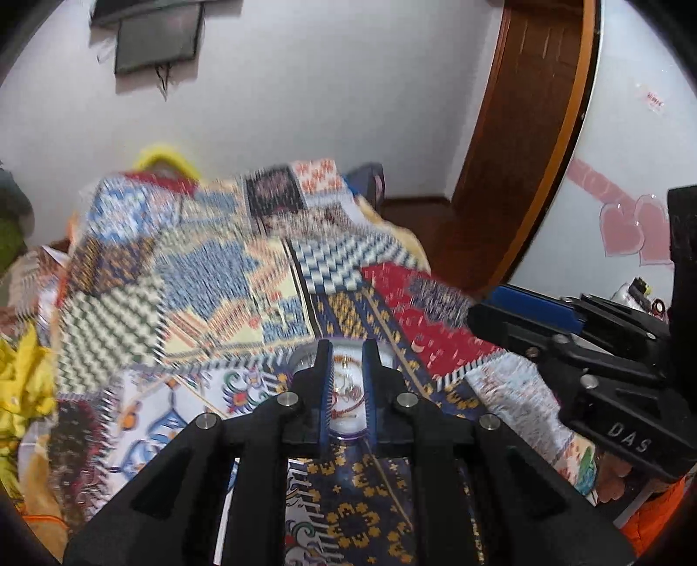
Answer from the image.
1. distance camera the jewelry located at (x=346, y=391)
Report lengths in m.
0.221 m
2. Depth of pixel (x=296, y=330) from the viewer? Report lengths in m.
0.285 m
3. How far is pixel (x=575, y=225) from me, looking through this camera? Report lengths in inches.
30.7 in
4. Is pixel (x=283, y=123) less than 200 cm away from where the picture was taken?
Yes
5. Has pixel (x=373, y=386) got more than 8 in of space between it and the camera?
No
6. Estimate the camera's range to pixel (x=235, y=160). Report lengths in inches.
46.6 in
